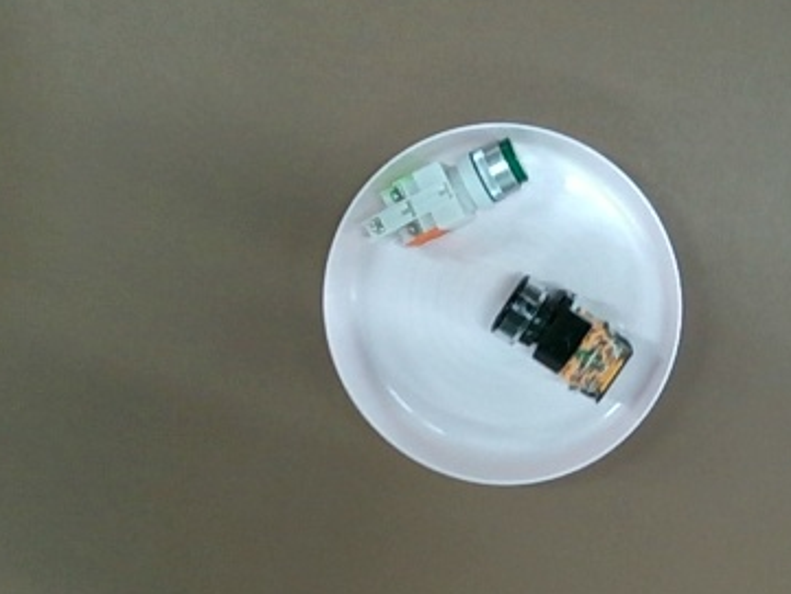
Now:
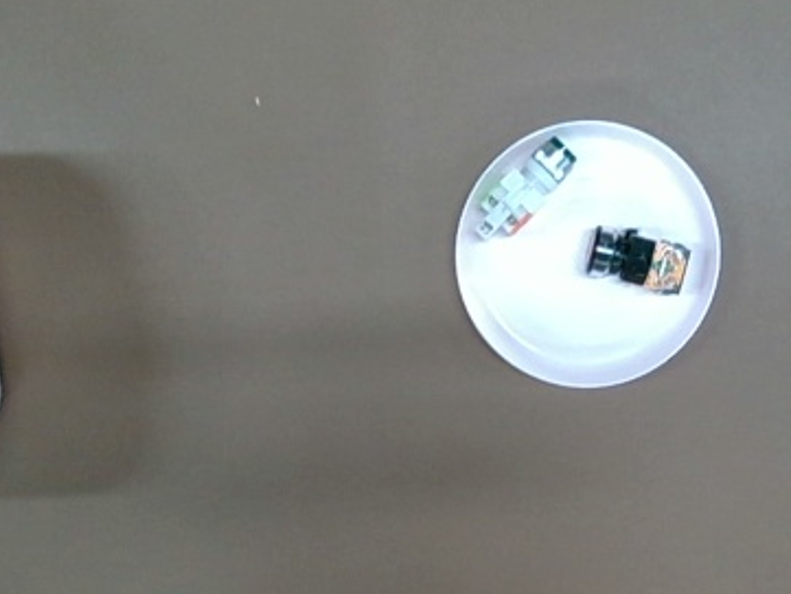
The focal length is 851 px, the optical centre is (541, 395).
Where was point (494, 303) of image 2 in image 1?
[366, 331]
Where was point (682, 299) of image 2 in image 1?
[605, 406]
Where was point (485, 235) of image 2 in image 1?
[373, 234]
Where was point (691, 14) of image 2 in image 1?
[738, 36]
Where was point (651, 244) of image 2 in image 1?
[585, 326]
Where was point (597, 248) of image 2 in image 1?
[512, 304]
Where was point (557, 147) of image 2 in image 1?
[505, 155]
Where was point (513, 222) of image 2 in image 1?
[414, 232]
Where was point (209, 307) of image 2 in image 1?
[4, 211]
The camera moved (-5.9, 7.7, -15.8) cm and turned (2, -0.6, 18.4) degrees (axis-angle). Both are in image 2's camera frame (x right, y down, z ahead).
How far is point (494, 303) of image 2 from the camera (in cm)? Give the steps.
Match in image 1: (366, 331)
Lens distortion: small
Without the rotation = (366, 331) rotated by (-2, 0.6, -18.4) degrees = (369, 417)
Shift in x = 369 - 494 = -125 px
Pixels from centre = 369 - 541 = -172 px
Depth = (focal length · move right - pixels from centre · move ahead) / shift = (851 · (-5.9) - (-172) · (-15.8)) / (-125) = (-5020.9 - 2717.6) / (-125) = -7738.5 / (-125) = 61.9 cm
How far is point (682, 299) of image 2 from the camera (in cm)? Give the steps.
Match in image 1: (605, 406)
Lens distortion: small
Without the rotation = (605, 406) rotated by (-2, 0.6, -18.4) degrees = (619, 413)
Shift in y = 413 - 299 = 114 px
Pixels from centre = 413 - 395 = 18 px
Depth = (focal length · move down - pixels from centre · move ahead) / shift = (851 · 7.7 - 18 · (-15.8)) / 114 = (6552.7 - (-284.4)) / 114 = 6837.1 / 114 = 60.0 cm
